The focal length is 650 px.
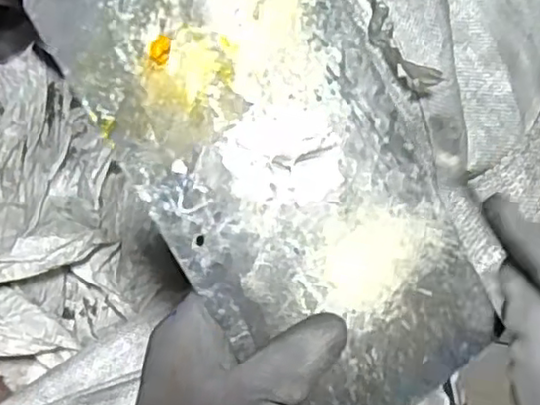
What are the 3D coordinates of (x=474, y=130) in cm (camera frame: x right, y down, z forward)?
(16.0, -5.6, 50.5)

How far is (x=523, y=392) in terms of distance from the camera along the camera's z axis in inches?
10.58

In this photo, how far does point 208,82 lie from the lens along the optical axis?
0.863 ft

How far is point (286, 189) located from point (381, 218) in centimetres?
4.7

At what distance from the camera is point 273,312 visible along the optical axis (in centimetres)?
27.2

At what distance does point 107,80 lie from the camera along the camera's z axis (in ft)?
0.817

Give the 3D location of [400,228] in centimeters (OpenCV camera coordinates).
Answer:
(5.9, 1.2, 29.4)

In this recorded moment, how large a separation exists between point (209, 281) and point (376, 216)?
0.080m

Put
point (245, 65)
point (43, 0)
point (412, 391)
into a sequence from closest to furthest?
point (43, 0) < point (245, 65) < point (412, 391)

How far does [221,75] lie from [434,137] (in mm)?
259

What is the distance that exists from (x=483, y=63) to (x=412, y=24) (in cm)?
9.7

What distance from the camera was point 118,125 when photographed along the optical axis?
25.0 centimetres

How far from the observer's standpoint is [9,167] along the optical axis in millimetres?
745

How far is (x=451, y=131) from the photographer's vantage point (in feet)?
1.566

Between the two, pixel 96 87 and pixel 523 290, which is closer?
pixel 96 87

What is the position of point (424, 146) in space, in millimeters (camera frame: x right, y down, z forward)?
(111, -40, 465)

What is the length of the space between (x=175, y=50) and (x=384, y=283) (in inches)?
5.25

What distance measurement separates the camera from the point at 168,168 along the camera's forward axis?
0.843 ft

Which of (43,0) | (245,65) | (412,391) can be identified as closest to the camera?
(43,0)

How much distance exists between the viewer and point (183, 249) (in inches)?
10.22

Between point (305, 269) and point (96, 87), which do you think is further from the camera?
point (305, 269)

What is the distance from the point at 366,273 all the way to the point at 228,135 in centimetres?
8.6

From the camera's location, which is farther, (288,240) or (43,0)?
(288,240)
